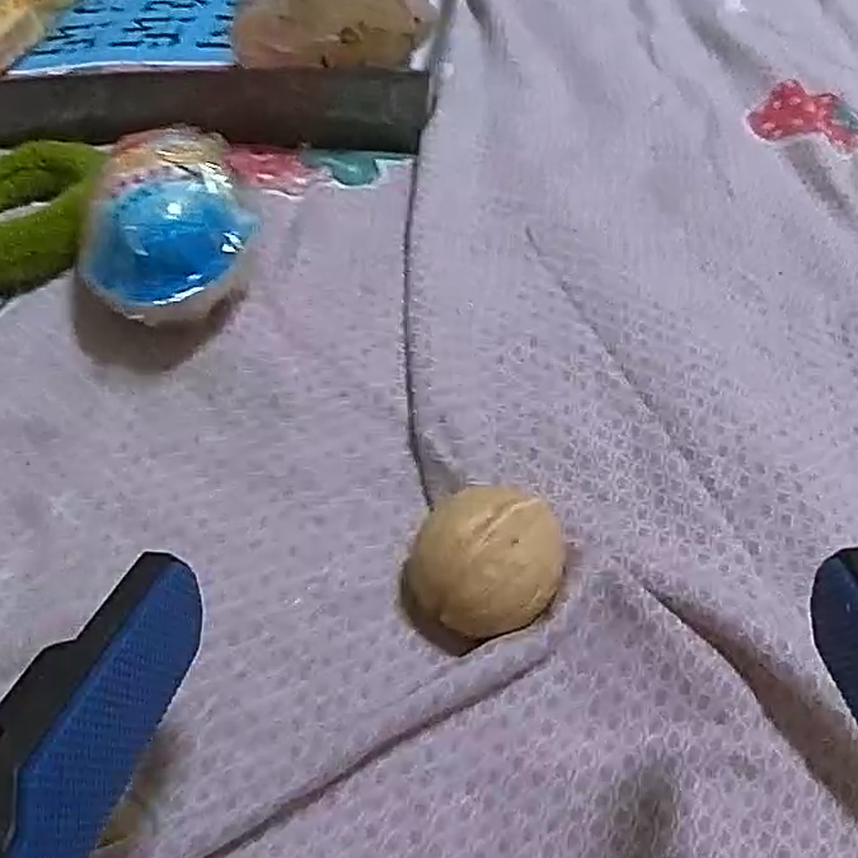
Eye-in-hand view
### Suppose a robot must pull the red-blue snack bag at pixel [170, 238], not push it, so it lines up with the image centre. Which side of the red-blue snack bag at pixel [170, 238] should the gripper hold, right or left?
Right

### Which border of the image, left or right, is farther from the dark tray at pixel [136, 117]?
Right

